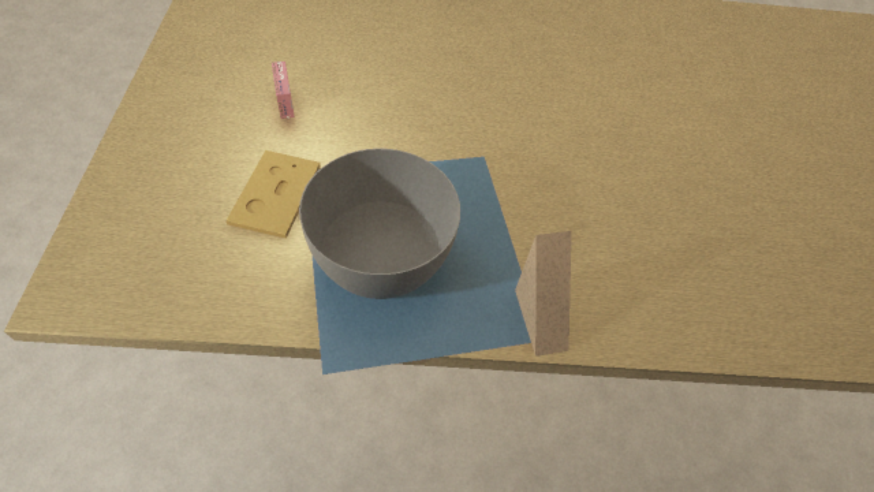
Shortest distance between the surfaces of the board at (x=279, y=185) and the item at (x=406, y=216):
4.4 cm
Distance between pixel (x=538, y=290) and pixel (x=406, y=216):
23.4 cm
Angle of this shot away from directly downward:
35 deg
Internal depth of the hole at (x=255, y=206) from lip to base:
0.4 cm
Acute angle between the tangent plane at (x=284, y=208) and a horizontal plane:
0 deg
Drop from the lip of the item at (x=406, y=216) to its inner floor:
9.0 cm
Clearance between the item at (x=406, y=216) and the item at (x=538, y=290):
9.3 cm
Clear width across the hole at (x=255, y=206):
2.6 cm
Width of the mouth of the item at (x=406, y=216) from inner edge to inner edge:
19.8 cm
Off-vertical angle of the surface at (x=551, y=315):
37 deg
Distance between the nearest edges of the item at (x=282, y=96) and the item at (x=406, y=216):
19.5 cm
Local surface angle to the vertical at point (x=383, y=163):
6 deg
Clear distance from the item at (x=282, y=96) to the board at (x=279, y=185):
7.8 cm
